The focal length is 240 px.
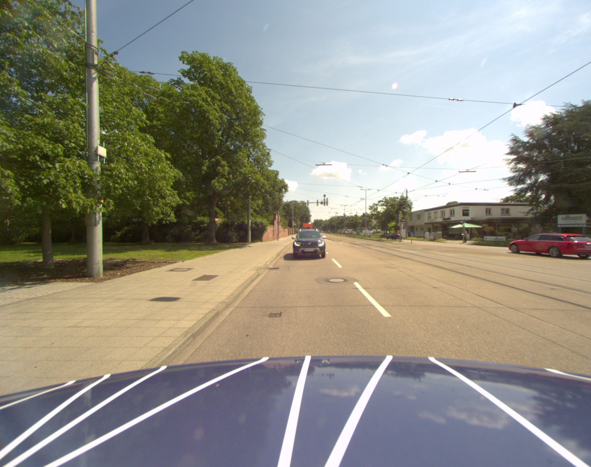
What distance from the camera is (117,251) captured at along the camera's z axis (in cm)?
1652

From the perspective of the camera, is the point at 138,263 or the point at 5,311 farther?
the point at 138,263

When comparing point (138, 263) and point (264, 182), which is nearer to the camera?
point (138, 263)

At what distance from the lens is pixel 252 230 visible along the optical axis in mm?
26116

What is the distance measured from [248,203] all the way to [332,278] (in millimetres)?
17997

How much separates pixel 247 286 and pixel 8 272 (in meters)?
9.13

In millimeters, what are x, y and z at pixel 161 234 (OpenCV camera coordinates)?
(-13583, 159, 25345)

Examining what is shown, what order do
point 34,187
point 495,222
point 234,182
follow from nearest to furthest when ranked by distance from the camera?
point 34,187 < point 234,182 < point 495,222

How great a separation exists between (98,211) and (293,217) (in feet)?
224

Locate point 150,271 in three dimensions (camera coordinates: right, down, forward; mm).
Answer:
(-5574, 1482, 9593)

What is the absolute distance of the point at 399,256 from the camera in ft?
51.3

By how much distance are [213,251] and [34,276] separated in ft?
29.3

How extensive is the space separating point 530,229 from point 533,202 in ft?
15.6

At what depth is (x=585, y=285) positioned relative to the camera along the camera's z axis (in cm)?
689

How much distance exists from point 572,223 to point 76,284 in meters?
47.6

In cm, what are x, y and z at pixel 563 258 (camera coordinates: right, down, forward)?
(1623, 153, 1359)

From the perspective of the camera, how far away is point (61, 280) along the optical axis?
26.1 ft

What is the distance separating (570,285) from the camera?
6.91 m

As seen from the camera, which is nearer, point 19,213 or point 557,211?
point 19,213

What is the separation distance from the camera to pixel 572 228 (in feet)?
98.9

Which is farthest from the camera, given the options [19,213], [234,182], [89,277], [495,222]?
[495,222]

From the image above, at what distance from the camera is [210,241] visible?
2112 cm

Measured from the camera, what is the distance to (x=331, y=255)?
52.2 feet
